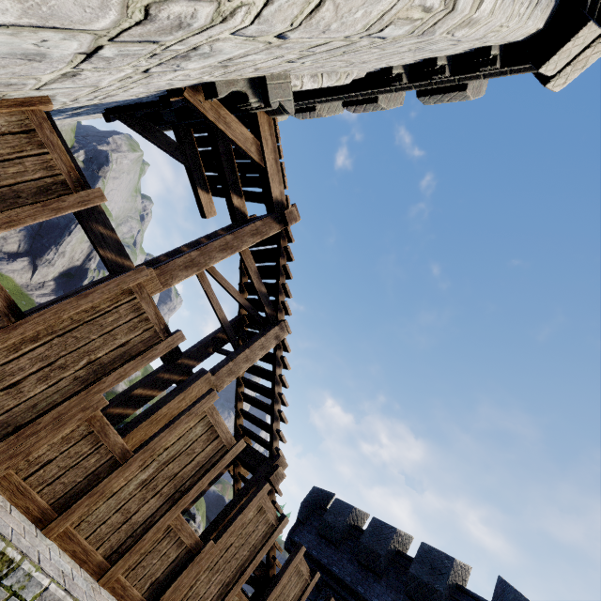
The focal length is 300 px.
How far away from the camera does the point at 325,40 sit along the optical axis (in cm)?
252

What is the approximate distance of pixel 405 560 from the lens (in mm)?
12203

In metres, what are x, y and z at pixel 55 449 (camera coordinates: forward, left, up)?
(3.20, 2.61, -1.59)

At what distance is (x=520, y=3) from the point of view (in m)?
3.96

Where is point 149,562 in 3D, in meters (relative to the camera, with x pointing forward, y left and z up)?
(3.93, 1.97, -3.42)

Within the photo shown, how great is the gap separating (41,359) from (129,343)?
0.80 m

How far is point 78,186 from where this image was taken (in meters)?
3.20

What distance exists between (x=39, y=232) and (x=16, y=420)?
9156 cm

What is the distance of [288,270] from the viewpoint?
20.3ft

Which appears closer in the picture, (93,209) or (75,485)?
(75,485)

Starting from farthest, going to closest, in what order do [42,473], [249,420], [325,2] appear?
[249,420], [42,473], [325,2]

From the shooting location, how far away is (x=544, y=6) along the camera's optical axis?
4.79 metres

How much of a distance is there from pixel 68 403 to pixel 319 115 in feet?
39.0

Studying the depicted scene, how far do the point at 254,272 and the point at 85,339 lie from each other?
10.1 ft

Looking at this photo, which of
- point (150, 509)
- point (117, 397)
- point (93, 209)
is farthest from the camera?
point (117, 397)

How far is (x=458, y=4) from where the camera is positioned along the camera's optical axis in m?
2.80

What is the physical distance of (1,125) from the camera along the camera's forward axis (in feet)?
9.14

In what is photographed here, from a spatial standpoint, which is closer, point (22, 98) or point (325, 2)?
point (325, 2)

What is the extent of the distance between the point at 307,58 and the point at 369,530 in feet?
54.9

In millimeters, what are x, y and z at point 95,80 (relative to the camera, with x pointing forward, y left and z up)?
(2582, 1763, 1892)

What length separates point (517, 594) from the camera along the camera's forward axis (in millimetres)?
9289

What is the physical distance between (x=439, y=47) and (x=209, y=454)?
7047 millimetres

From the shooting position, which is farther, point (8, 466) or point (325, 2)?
point (8, 466)
